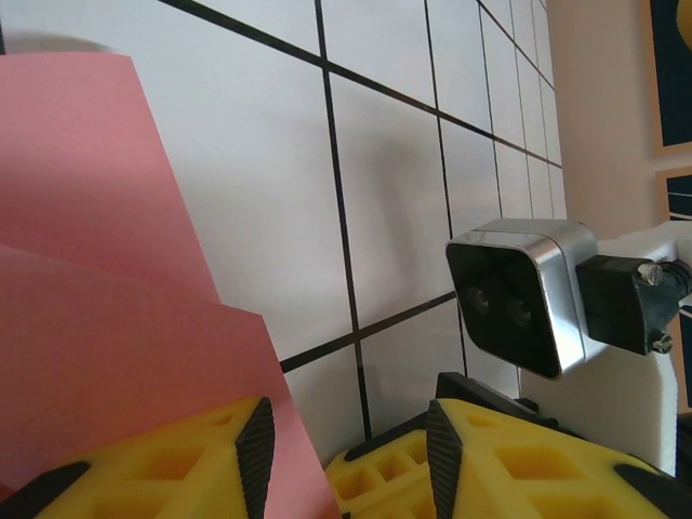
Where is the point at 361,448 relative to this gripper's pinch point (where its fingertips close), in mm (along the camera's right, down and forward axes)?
(4, 26, 45)

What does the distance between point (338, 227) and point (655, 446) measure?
4.55 inches

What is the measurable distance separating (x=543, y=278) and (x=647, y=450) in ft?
0.198

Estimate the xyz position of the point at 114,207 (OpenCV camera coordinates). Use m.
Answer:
(-0.048, -0.012, 0.089)

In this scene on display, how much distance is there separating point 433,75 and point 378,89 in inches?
2.59

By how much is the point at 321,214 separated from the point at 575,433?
11.3 centimetres

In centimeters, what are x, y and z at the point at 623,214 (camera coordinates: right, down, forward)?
(37.8, -6.4, 57.3)

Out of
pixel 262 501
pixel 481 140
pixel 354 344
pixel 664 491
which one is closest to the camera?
pixel 664 491

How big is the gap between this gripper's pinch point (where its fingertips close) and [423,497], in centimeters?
3.8

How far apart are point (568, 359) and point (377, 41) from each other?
0.150m

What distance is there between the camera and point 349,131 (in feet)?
0.541

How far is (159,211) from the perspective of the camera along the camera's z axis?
9.7 cm

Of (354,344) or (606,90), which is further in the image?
(606,90)

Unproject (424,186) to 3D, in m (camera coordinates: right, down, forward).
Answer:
(0.040, -0.038, 0.215)

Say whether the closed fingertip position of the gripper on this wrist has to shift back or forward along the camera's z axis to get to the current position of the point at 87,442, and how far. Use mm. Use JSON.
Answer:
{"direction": "back", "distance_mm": 23}

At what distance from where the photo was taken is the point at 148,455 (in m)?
0.069

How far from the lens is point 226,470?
64mm

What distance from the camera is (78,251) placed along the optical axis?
0.083m

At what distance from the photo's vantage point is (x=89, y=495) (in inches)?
2.20

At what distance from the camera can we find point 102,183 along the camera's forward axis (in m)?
0.088

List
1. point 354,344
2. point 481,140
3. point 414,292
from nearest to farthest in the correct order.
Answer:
point 354,344, point 414,292, point 481,140

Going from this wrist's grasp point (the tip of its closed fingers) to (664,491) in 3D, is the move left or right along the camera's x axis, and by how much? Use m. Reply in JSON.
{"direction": "right", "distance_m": 0.041}

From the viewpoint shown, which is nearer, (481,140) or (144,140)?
(144,140)

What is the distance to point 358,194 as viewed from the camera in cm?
16.7

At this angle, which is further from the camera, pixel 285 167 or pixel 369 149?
pixel 369 149

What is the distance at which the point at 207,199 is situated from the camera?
110 millimetres

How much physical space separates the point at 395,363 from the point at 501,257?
0.075m
